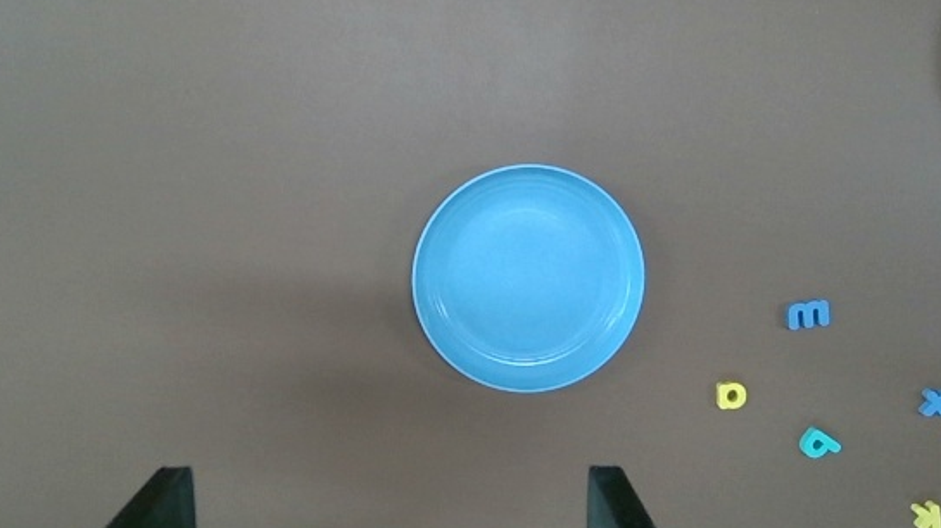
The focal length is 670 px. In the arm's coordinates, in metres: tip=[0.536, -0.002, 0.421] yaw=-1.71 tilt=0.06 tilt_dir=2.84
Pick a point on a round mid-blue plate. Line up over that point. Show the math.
Round mid-blue plate: at (527, 273)
Where the gripper would land: (427, 232)
Gap right in the picture ≈ 0.085 m
Gap up in the picture ≈ -0.041 m
Picture right, in the arm's axes = (cos(yaw), sin(yaw)) = (cos(-1.71), sin(-1.71)) = (-0.139, -0.990)
Picture up, in the arm's axes = (-sin(yaw), cos(yaw)) = (0.990, -0.139)
Move = gap right × picture right + gap up × picture up = 0.085 × (-0.139, -0.990) + (-0.041) × (0.990, -0.139) = (-0.052, -0.078) m
Goal = tip + move = (0.536, -0.002) + (-0.052, -0.078) = (0.484, -0.080) m
Distance to move = √((-0.052)² + (-0.078)²) = 0.094 m
Already lined up (within 0.02 m)? 0.094 ≥ 0.02, so no
